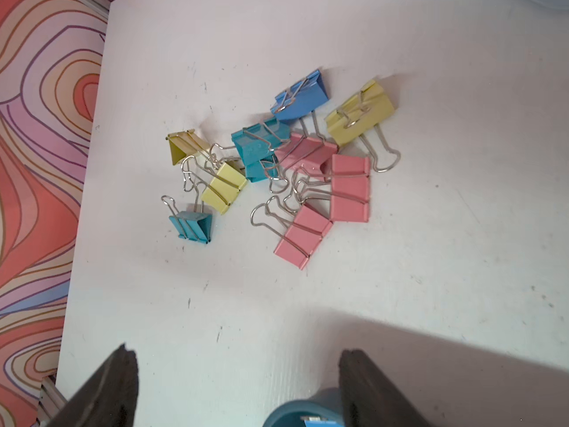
**Switching this landscape shot to portrait by rotating it 90 degrees to the left, is the pink binder clip seen at [308, 227] above or below the pastel yellow folding binder clip seen at [185, 143]?**
above

**If a tracker's offset is estimated x minus true x (rightward positive), and it put the estimate on the pink binder clip seen at [308, 227] when the truth was the pastel yellow folding binder clip seen at [185, 143], is the offset positive or negative?**
positive

